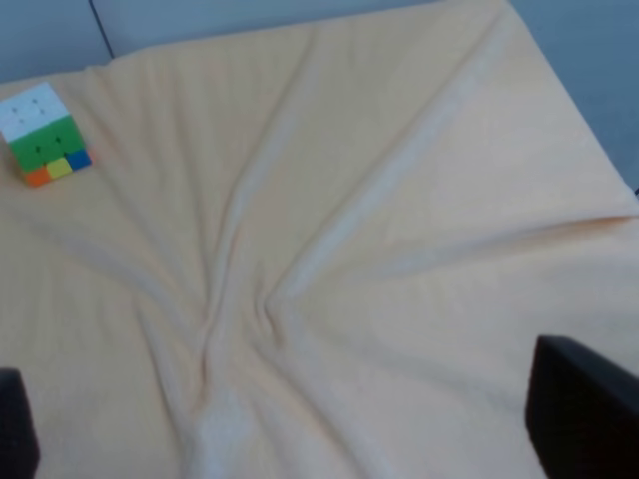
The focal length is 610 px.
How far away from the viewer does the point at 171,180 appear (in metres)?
0.52

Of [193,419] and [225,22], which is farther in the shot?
[225,22]

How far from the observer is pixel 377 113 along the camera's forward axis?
552 millimetres

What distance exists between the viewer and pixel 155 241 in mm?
482

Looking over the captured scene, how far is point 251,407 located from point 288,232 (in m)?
0.14

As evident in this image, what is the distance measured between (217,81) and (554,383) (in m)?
0.54

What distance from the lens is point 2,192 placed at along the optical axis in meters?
0.53

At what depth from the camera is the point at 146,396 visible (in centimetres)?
40.8

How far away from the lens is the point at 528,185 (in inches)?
19.36

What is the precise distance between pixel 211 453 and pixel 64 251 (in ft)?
0.69

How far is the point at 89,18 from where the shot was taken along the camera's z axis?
2.022ft

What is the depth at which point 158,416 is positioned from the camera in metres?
0.40

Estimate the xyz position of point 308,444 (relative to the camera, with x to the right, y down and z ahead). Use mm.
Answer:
(-11, 119, 381)

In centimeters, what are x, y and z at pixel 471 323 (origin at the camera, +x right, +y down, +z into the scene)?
(10.1, 4.9, 42.3)

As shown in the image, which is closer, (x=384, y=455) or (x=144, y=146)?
(x=384, y=455)

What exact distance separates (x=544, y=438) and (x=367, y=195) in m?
0.39

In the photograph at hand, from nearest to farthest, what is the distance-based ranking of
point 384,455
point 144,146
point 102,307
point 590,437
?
point 590,437, point 384,455, point 102,307, point 144,146

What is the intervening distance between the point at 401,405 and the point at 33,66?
0.53 metres

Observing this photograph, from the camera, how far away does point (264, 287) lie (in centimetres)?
45.1

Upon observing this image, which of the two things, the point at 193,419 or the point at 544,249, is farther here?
the point at 544,249

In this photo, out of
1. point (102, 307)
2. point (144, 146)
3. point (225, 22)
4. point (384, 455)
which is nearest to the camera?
point (384, 455)

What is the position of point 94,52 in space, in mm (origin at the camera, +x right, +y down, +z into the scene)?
(-241, -209, 646)

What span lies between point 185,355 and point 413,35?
0.39 metres
